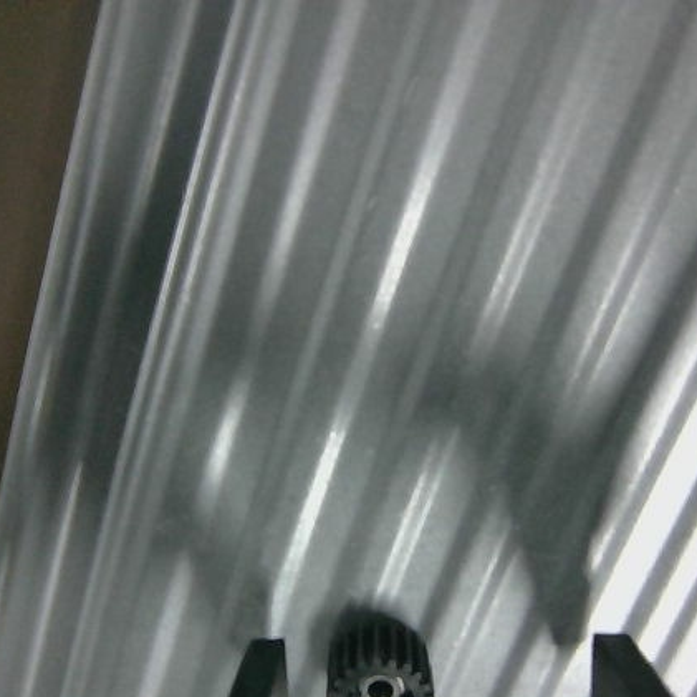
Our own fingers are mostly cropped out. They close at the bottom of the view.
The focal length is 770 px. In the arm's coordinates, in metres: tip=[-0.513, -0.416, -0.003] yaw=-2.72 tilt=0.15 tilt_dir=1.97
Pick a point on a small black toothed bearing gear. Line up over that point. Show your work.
Small black toothed bearing gear: pixel (379, 694)
Going straight down, the gripper lands at: (439, 679)
Gap right in the image ≈ -0.012 m
Gap up in the image ≈ 0.001 m
Image right, in the arm's axes = (cos(yaw), sin(yaw)) = (cos(-2.72), sin(-2.72)) = (-0.912, -0.409)
Image up, in the arm's axes = (-sin(yaw), cos(yaw)) = (0.409, -0.912)
Move = gap right · image right + gap up · image up = -0.012 · (-0.912, -0.409) + 0.001 · (0.409, -0.912) = (0.011, 0.004) m
Target = tip + move = (-0.513, -0.416) + (0.011, 0.004) = (-0.502, -0.412) m
Length of the move = √(0.011² + 0.004²) = 0.012 m
Already lined up (within 0.02 m)? 0.012 < 0.02, so yes
